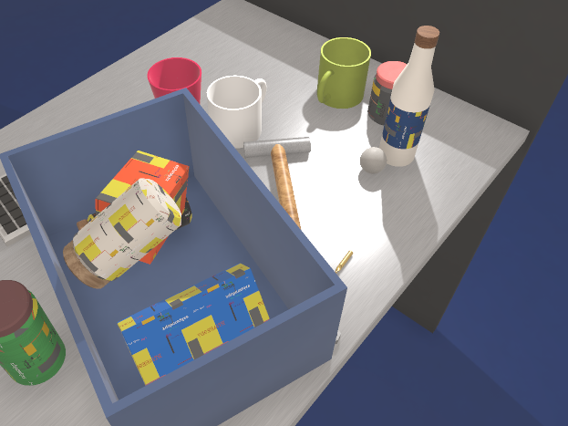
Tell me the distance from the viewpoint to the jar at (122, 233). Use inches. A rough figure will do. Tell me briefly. 22 inches or so.
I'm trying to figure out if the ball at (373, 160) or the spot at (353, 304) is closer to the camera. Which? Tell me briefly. The closer one is the spot at (353, 304).
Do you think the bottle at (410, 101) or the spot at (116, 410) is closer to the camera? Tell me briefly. The closer one is the spot at (116, 410).
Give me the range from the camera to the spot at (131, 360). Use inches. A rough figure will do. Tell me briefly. Roughly 27 inches from the viewpoint.
